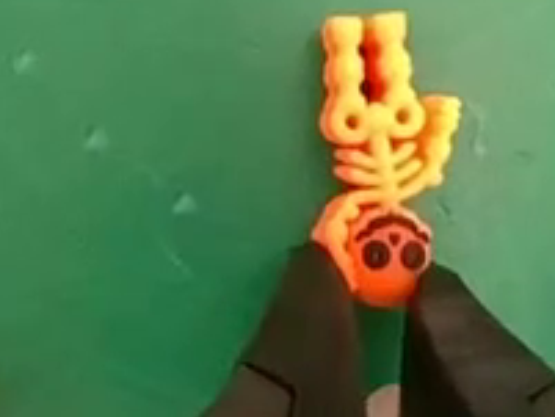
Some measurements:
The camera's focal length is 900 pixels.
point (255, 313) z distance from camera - 118 mm.
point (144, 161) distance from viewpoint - 115 mm.
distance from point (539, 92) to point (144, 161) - 53 mm.
